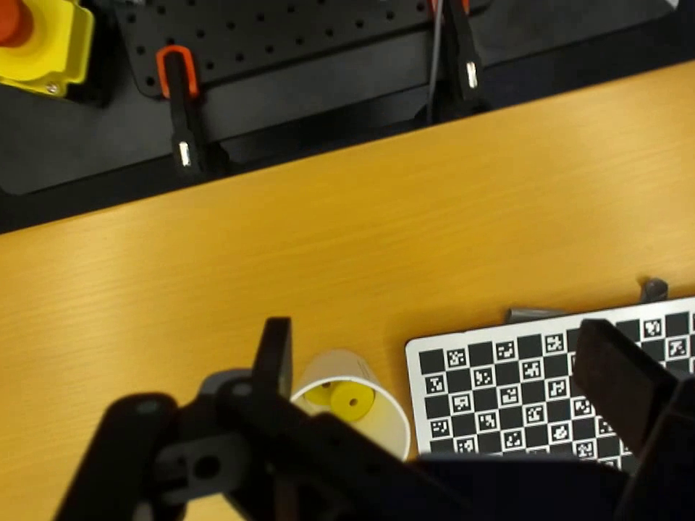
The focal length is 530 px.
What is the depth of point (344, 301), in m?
0.445
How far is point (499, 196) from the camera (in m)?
0.433
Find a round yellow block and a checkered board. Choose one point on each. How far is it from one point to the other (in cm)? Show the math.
Round yellow block: at (351, 395), depth: about 42.5 cm
Checkered board: at (499, 402), depth: about 44.1 cm
Gap in the image plane: about 12.3 cm
Depth gap = 44.1 - 42.5 = 1.6 cm
Total distance = sqrt(gap in the image plane^2 + depth gap^2) = sqrt(12.3^2 + 1.6^2) = 12.4 cm
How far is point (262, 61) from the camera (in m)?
0.434
